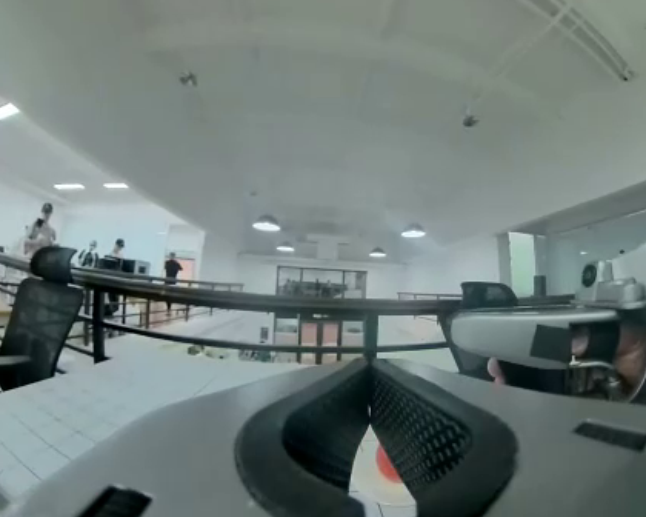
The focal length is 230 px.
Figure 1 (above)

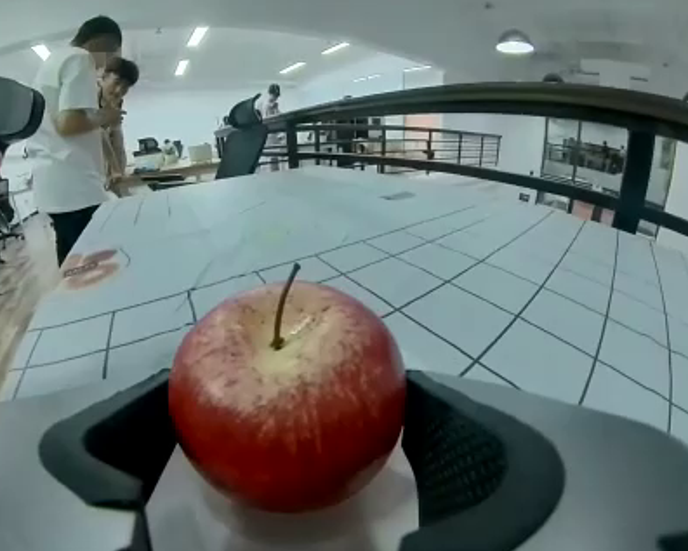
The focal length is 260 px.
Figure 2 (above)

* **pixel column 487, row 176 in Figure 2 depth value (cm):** 68
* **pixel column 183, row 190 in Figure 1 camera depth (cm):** 375
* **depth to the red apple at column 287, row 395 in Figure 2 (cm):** 6
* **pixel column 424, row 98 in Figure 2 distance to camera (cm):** 68
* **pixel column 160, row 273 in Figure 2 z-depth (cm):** 24
